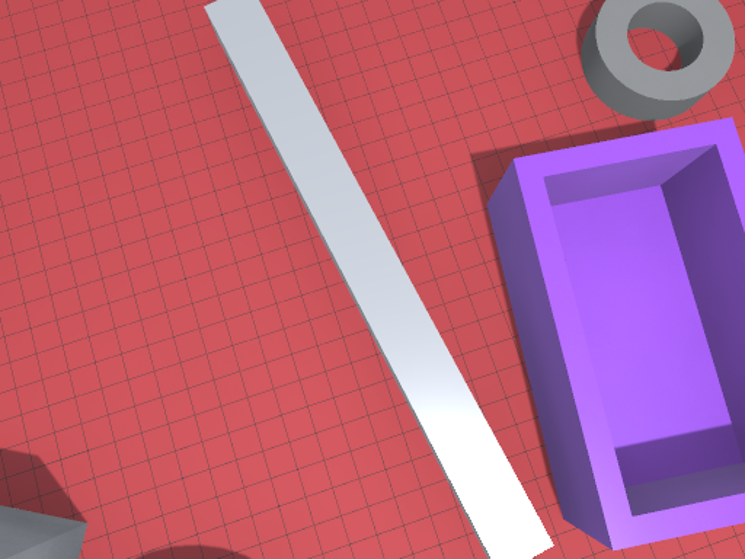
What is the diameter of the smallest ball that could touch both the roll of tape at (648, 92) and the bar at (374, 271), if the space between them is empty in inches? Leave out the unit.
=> 5
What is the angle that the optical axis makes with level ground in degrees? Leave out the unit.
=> 79
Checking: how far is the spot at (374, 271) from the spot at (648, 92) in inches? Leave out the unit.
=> 5
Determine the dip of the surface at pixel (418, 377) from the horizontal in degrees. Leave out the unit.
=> 0
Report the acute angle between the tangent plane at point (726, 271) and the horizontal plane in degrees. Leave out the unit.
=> 90
